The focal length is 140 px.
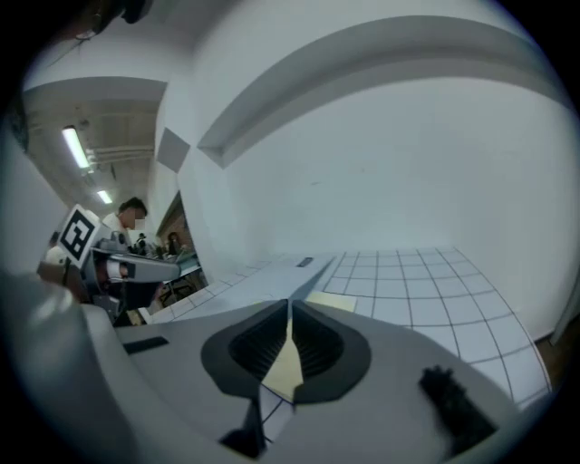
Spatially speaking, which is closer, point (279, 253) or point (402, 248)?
point (402, 248)

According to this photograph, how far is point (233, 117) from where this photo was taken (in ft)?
1.710

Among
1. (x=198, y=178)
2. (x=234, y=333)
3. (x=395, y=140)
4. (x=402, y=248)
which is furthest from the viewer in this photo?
(x=198, y=178)

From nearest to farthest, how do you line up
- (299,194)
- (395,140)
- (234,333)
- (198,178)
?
1. (234,333)
2. (395,140)
3. (299,194)
4. (198,178)

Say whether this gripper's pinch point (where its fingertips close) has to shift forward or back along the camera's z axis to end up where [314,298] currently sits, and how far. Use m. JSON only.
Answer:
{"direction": "forward", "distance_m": 0.169}

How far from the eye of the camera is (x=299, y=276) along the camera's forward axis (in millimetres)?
409

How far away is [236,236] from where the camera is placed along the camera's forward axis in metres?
0.837

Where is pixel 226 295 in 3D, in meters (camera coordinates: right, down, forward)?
(-0.201, 0.200, 0.376)

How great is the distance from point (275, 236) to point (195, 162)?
63.8 centimetres

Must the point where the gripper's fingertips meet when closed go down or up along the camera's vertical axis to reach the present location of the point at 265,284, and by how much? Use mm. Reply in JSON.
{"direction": "down", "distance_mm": 112}

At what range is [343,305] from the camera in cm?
23.9

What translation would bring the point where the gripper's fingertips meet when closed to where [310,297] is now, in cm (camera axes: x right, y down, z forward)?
(4.9, 9.3, 17.5)

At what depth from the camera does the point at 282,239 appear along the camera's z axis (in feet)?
2.232

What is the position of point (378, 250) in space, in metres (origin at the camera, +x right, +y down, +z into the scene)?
(0.306, 0.068, 0.430)

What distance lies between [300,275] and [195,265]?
102.5 cm

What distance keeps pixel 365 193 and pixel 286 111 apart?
0.472 m

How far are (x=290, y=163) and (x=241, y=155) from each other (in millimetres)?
334

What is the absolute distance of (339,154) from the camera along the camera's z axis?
0.431 metres

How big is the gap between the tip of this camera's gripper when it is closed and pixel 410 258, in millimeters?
413

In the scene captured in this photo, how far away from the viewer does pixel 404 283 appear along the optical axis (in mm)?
243

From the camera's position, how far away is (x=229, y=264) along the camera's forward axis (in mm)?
776

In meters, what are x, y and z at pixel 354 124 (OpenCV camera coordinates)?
(0.215, -0.362, 0.369)

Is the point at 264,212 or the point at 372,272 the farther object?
the point at 264,212

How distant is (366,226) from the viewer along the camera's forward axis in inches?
17.68

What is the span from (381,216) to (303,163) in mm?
354

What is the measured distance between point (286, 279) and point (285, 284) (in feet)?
0.081
